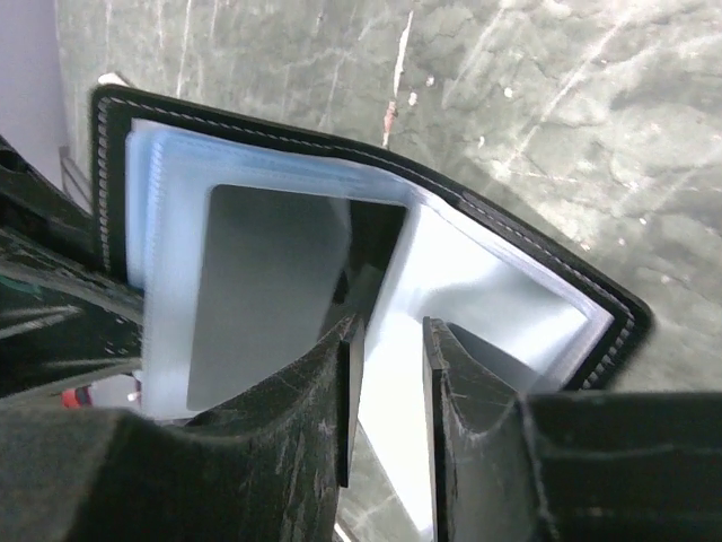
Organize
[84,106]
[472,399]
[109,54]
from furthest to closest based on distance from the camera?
[84,106] → [109,54] → [472,399]

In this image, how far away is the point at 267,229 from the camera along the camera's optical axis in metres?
0.14

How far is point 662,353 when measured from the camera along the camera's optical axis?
10.5cm

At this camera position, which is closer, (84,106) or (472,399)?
(472,399)

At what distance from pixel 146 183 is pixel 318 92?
0.280 ft

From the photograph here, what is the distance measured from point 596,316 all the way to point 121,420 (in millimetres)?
106

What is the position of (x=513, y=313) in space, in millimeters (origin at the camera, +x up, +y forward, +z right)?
(-12, 131, 42)

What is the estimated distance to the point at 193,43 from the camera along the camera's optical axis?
0.891ft

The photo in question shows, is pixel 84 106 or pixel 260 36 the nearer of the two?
pixel 260 36

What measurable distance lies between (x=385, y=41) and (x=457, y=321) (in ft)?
0.30

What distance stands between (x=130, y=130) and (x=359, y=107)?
77mm

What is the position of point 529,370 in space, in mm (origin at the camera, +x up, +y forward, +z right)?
(-27, 129, 46)

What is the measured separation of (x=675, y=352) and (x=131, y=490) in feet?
0.36

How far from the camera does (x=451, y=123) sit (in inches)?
5.60

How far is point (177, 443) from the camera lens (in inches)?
1.68

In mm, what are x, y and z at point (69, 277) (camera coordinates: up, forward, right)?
(-2, 145, -81)

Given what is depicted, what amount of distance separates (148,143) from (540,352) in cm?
11.3

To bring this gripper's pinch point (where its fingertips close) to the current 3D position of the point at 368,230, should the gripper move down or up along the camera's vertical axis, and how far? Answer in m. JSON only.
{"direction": "up", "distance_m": 0.030}

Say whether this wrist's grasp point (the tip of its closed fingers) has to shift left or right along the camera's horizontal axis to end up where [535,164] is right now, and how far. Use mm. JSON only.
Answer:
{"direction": "right", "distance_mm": 35}

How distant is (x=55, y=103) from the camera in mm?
556

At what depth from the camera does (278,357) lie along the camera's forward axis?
0.16 metres

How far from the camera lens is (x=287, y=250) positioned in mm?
143

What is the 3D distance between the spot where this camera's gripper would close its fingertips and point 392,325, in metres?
0.02

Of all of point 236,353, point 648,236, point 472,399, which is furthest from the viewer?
point 236,353

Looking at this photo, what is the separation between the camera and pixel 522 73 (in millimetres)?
121

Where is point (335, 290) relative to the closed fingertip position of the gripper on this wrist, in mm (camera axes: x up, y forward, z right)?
(12, 9, -18)

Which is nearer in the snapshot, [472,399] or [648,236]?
[472,399]
